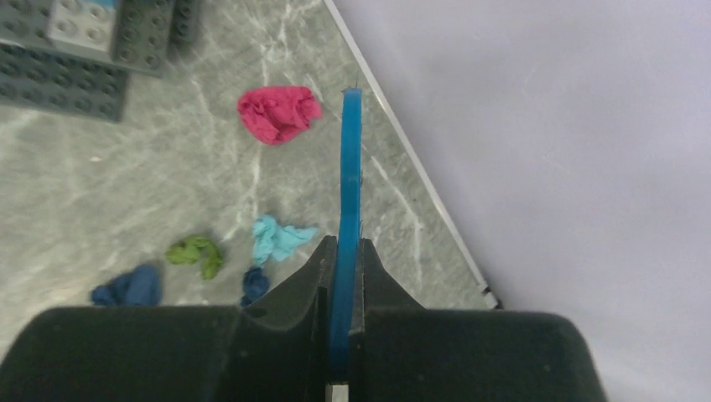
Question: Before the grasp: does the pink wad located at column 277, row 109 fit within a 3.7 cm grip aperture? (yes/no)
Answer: no

